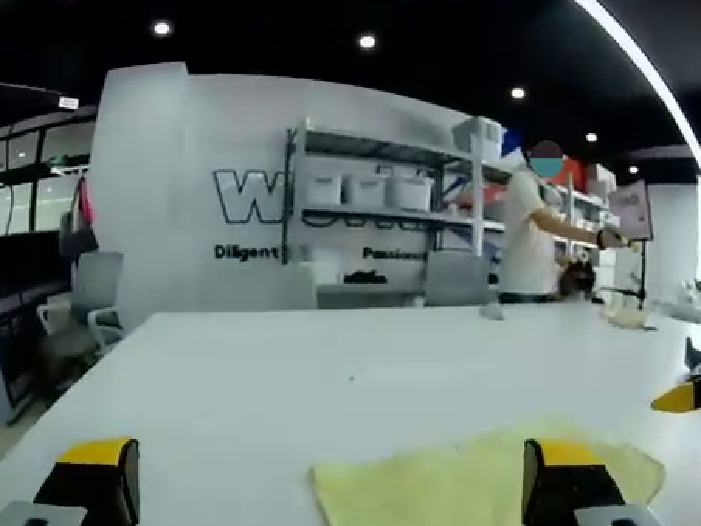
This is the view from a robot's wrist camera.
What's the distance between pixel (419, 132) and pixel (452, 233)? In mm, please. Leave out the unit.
1090
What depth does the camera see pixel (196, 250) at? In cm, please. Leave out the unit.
245.9
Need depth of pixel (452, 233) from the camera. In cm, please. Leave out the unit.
326.8
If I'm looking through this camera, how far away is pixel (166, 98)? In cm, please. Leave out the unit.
218.2
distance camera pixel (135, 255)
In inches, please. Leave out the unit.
86.2
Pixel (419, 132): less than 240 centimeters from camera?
no
